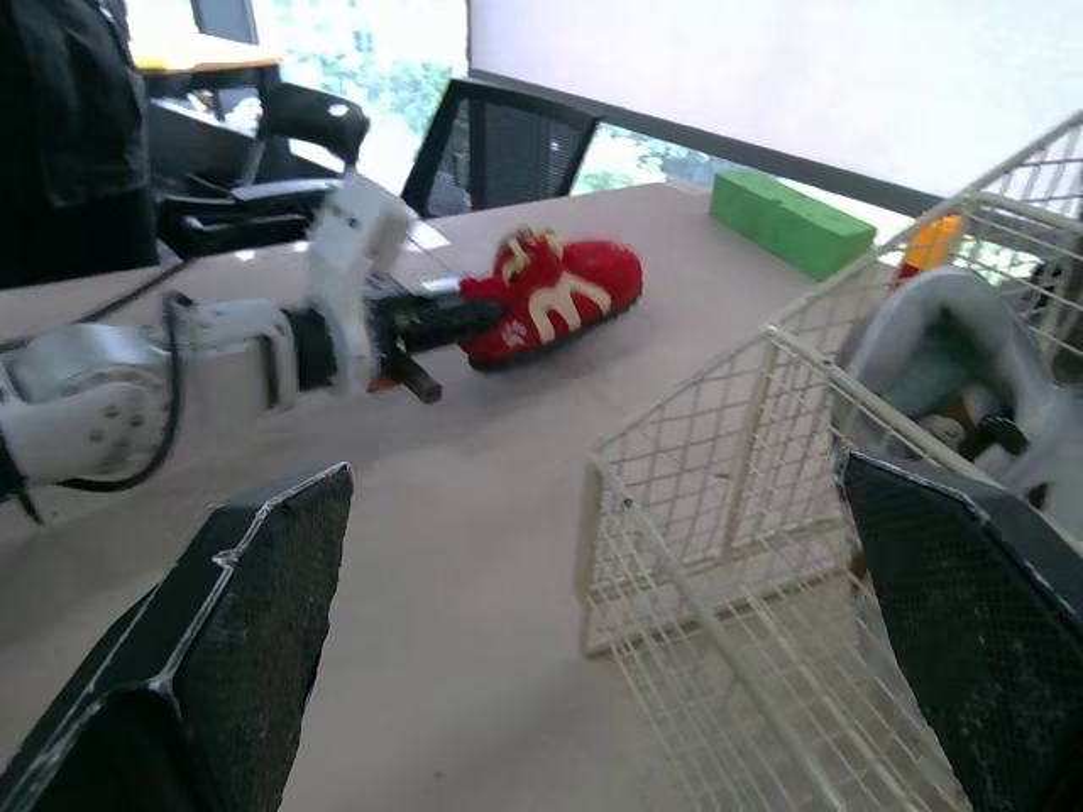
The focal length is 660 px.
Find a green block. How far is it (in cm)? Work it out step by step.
Position in the image: (818, 237)
Edges: (772, 253), (801, 195)
Size in the image = √((801 - 772)² + (253 - 195)²) = 65 px
Real size ≈ 6.3 cm
Distance = focal length · real size / size in the image = 660 · 6.3 / 65 = 64.0 cm
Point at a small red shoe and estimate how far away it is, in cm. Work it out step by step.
Position in the image: (559, 288)
Edges: (512, 233), (569, 339)
Size in the image = √((569 - 512)² + (339 - 233)²) = 120 px
Real size ≈ 7.6 cm
Distance = focal length · real size / size in the image = 660 · 7.6 / 120 = 41.8 cm
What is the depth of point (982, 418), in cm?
16.6
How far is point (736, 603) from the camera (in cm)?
29.5
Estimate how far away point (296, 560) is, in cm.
8.2
